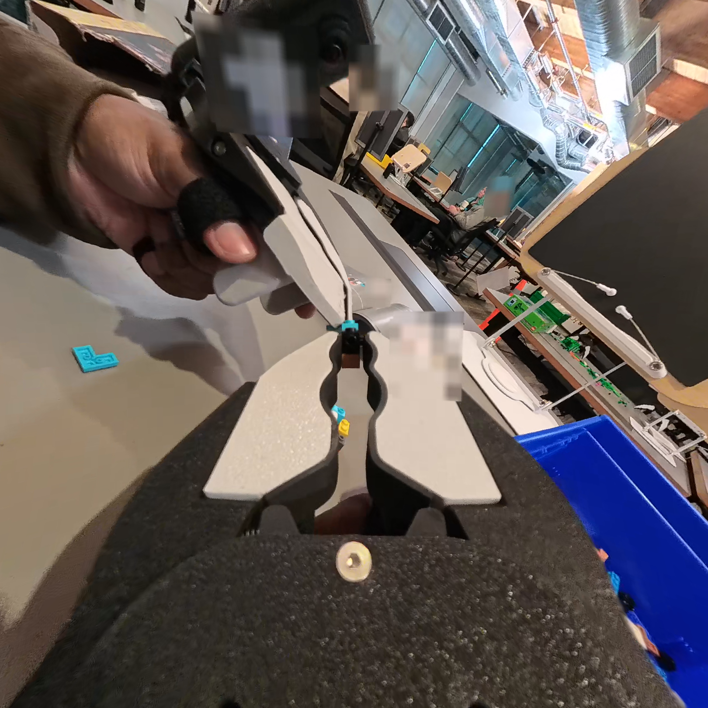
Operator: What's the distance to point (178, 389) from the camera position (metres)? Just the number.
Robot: 0.191
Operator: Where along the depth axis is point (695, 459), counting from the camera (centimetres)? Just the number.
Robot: 146.2
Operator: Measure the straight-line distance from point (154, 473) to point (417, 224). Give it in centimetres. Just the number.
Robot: 413.4
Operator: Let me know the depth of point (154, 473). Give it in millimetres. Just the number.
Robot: 67
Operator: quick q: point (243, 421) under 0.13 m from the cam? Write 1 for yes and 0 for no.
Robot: 1
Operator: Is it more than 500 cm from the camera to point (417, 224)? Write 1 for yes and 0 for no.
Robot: 0
